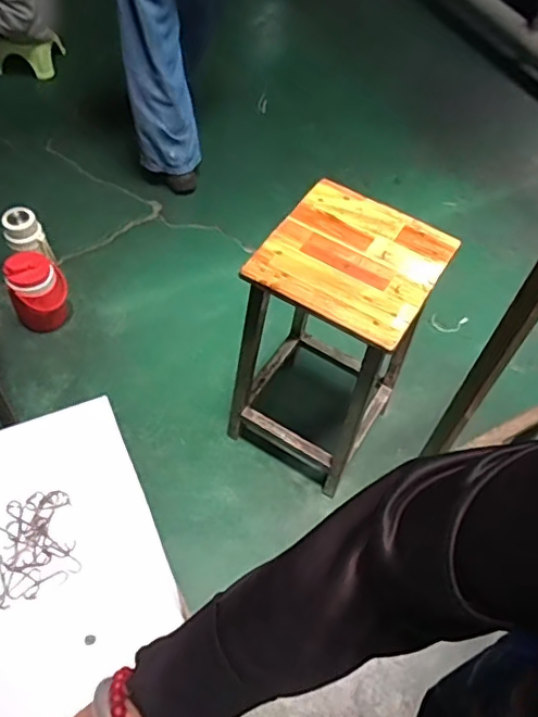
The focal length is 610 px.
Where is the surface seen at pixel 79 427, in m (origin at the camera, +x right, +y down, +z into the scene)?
(-0.199, 0.073, 0.643)

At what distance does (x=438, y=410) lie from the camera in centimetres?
169.9

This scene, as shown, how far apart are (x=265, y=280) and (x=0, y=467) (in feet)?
1.74

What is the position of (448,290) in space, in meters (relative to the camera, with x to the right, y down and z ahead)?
(0.547, -0.207, 1.845)

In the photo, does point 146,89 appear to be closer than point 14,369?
No

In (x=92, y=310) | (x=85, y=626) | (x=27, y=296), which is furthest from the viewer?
(x=92, y=310)

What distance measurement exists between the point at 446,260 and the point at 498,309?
838mm

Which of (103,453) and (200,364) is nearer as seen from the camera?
(103,453)

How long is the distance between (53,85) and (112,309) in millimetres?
1187

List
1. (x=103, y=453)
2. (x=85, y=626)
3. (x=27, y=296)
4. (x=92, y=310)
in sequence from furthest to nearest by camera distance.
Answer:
(x=92, y=310) → (x=27, y=296) → (x=103, y=453) → (x=85, y=626)

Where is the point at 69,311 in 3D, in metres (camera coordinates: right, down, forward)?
(-0.552, -0.130, 1.691)

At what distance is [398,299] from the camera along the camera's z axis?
3.306 feet

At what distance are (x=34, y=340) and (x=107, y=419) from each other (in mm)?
1083

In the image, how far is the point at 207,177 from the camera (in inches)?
77.41

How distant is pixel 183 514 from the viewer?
1.38 m

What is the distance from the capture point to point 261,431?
1449mm

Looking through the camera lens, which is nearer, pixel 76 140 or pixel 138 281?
pixel 138 281

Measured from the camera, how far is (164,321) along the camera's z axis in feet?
5.55

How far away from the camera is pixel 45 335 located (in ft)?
5.41

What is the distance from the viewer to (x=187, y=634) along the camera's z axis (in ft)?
1.26

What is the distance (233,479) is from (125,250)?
2.665 feet

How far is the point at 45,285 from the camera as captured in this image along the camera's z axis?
153.8cm

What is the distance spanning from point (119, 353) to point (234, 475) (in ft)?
1.47
